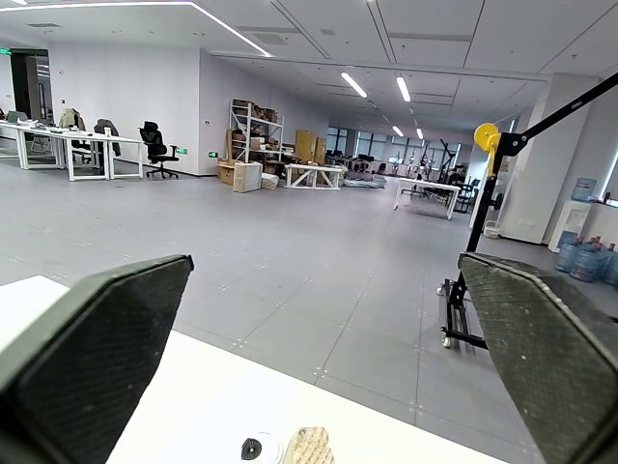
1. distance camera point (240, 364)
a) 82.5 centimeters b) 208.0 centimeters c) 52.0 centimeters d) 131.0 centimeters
c
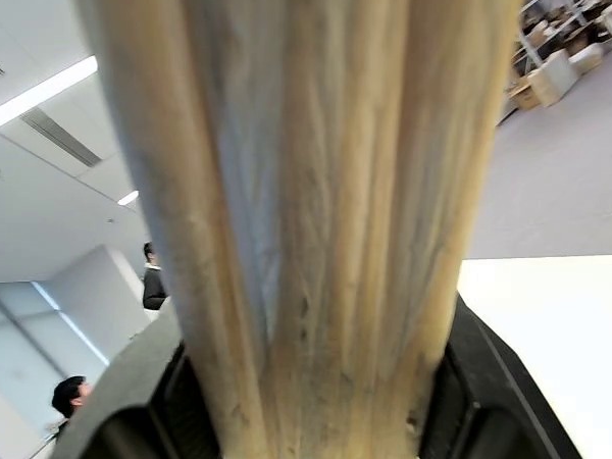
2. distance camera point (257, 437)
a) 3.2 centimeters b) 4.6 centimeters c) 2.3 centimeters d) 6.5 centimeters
d
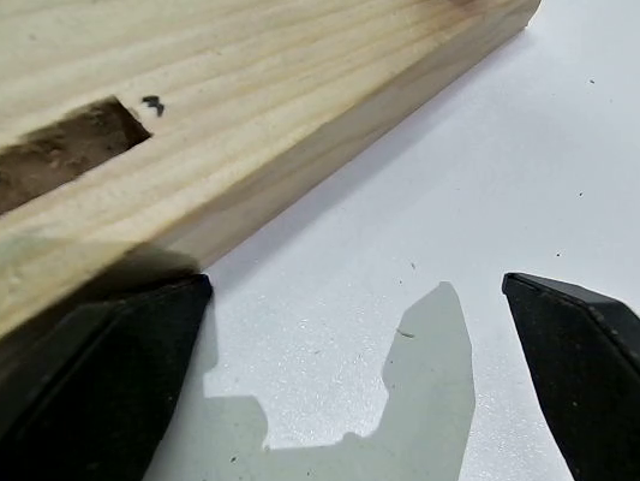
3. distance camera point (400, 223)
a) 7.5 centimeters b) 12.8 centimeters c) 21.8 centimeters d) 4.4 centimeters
b
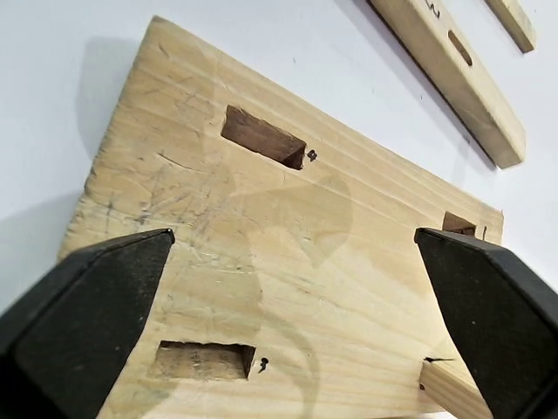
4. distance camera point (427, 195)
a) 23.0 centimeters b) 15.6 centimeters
b
